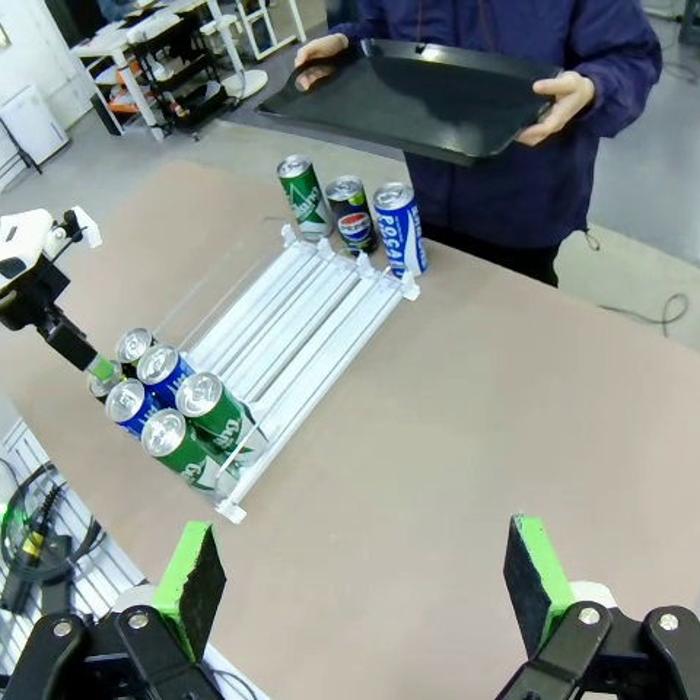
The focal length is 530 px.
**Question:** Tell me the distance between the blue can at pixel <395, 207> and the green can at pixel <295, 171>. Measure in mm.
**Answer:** roughly 180 mm

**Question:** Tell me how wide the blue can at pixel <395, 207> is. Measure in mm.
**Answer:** roughly 52 mm

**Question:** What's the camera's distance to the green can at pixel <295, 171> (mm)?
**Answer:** roughly 701 mm

